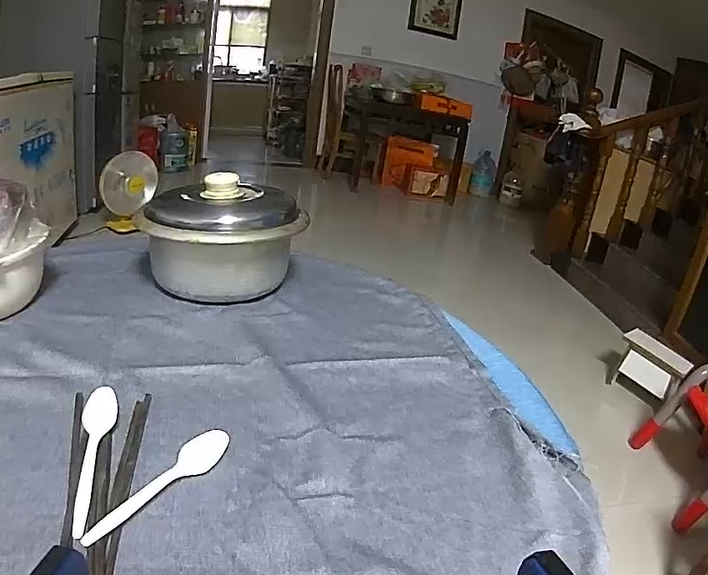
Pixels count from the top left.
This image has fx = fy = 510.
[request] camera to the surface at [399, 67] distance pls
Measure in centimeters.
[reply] 452.3
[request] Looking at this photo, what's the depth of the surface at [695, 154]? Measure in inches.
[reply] 116.0
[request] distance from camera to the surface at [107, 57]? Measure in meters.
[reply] 2.660
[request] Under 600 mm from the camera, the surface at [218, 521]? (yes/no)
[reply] yes
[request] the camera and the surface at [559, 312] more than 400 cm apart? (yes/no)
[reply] no
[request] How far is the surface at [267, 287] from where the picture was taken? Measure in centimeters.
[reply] 62.5
